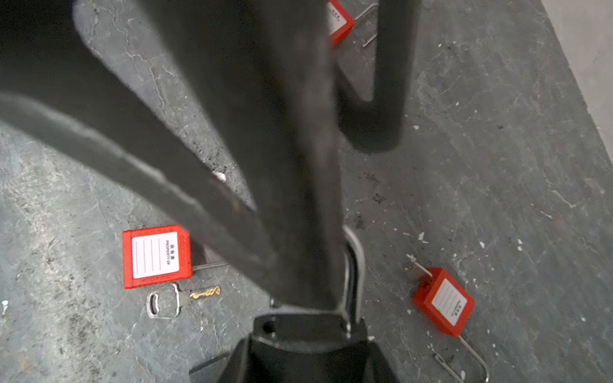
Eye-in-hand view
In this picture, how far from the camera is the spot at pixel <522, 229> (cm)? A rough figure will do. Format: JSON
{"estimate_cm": 36}

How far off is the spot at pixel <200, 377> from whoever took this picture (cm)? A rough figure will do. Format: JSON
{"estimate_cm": 23}

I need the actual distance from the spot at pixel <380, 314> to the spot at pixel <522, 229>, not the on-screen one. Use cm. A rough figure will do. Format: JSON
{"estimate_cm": 20}

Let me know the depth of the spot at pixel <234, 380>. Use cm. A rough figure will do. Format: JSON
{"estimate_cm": 7}

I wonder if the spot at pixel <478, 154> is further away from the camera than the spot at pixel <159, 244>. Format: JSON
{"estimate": true}

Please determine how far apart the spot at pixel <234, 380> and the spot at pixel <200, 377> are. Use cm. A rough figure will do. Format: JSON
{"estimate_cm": 19}

